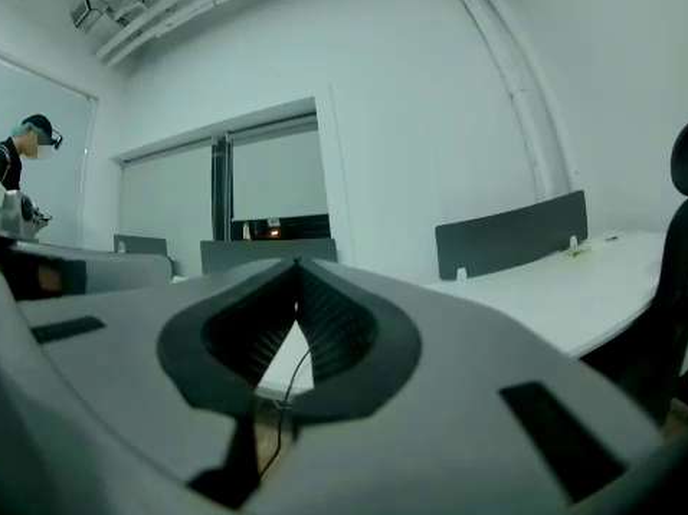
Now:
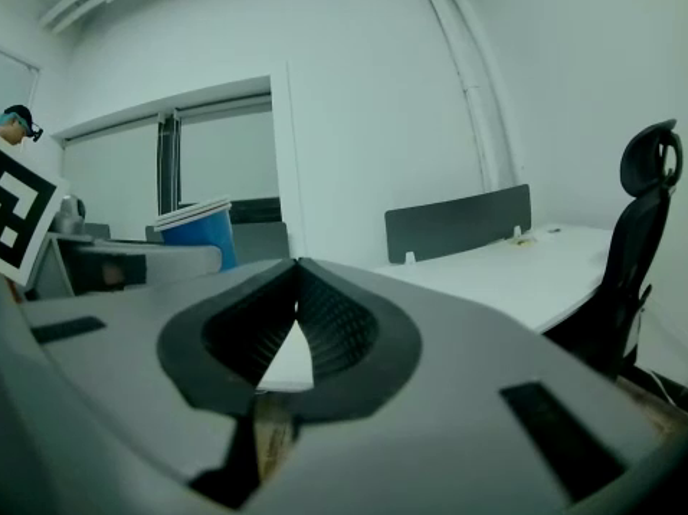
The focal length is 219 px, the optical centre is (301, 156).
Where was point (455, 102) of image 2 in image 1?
[502, 108]
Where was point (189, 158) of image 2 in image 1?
[241, 178]
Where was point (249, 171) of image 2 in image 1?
[298, 189]
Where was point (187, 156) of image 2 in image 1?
[239, 175]
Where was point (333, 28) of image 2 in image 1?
[371, 44]
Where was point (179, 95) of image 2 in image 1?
[230, 119]
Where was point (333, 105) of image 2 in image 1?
[377, 121]
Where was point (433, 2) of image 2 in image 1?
[468, 6]
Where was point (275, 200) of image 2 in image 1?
[324, 217]
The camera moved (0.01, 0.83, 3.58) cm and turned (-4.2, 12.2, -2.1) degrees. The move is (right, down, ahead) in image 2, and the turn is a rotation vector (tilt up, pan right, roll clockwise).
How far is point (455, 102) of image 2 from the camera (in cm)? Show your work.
In image 1: (502, 108)
Lens distortion: too large to triangulate
Depth ≈ 103.2 cm
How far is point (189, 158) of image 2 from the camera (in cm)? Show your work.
In image 1: (241, 178)
Lens distortion: too large to triangulate
Depth ≈ 131.7 cm
